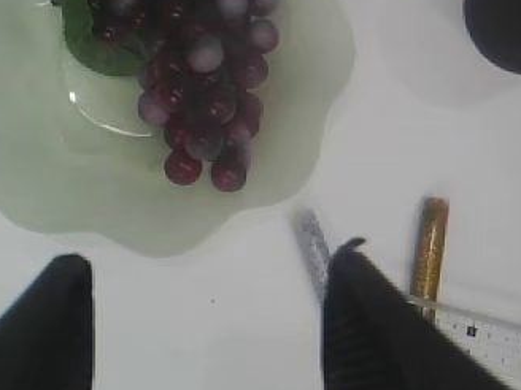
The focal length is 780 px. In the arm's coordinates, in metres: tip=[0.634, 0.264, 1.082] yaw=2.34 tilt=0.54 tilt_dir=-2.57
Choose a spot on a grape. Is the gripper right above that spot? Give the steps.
Grape: at (183, 170)
Spot straight below the gripper: (139, 257)
Gap right in the picture ~ 0.020 m
Gap up in the picture ~ 0.042 m
Picture right, in the arm's axes = (cos(yaw), sin(yaw)) = (cos(2.34), sin(2.34)) = (-0.696, 0.718)
Picture up, in the arm's axes = (-sin(yaw), cos(yaw)) = (-0.718, -0.696)
Move = gap right * picture right + gap up * picture up = 0.020 * (-0.696, 0.718) + 0.042 * (-0.718, -0.696) = (-0.044, -0.015) m
Goal = tip + move = (0.634, 0.264) + (-0.044, -0.015) = (0.590, 0.249) m
Distance to move = sqrt((-0.044)**2 + (-0.015)**2) = 0.046 m
Lined up (within 0.02 m)? 0.046 >= 0.02, so no
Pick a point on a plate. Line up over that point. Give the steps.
Plate: at (56, 141)
Spot straight below the gripper: (139, 257)
Gap right in the picture ~ -0.044 m
Gap up in the picture ~ 0.061 m
Picture right, in the arm's axes = (cos(yaw), sin(yaw)) = (cos(2.34), sin(2.34)) = (-0.696, 0.718)
Picture up, in the arm's axes = (-sin(yaw), cos(yaw)) = (-0.718, -0.696)
Move = gap right * picture right + gap up * picture up = -0.044 * (-0.696, 0.718) + 0.061 * (-0.718, -0.696) = (-0.013, -0.074) m
Goal = tip + move = (0.634, 0.264) + (-0.013, -0.074) = (0.621, 0.190) m
Distance to move = sqrt((-0.013)**2 + (-0.074)**2) = 0.075 m
Lined up before the move (within 0.02 m)? 0.075 >= 0.02, so no
